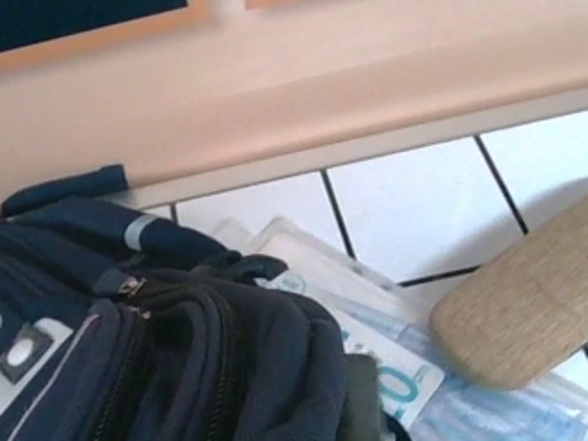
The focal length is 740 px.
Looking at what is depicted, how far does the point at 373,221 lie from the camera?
45.6 centimetres

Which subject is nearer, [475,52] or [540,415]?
[540,415]

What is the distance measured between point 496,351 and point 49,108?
292 mm

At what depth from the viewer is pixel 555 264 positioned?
0.382 metres

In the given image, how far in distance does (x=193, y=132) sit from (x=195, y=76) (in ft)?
0.145

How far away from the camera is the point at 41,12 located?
0.397 metres

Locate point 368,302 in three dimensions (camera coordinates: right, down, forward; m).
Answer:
(0.041, 0.047, 0.418)

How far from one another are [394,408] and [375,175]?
0.536 feet

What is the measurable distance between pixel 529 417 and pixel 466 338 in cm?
5.1

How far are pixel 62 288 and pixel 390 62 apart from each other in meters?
0.252

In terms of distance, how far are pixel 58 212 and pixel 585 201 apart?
0.948 ft

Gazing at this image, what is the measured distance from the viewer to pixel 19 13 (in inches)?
15.54

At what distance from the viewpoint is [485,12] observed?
47.0 centimetres

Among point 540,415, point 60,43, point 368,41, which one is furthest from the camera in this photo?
point 368,41

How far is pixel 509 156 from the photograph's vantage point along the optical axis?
0.481 meters

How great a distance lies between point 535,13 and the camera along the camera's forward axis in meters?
0.480

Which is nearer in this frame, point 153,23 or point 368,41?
point 153,23

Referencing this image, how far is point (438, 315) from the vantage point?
37.7 centimetres

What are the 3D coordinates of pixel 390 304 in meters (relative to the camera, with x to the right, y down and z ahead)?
(0.053, 0.048, 0.418)

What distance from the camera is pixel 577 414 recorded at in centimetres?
36.8

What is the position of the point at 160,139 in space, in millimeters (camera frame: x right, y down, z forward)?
(-89, -53, 485)

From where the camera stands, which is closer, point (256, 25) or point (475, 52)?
point (256, 25)

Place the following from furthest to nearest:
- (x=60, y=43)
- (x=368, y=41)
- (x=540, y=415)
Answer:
(x=368, y=41)
(x=60, y=43)
(x=540, y=415)
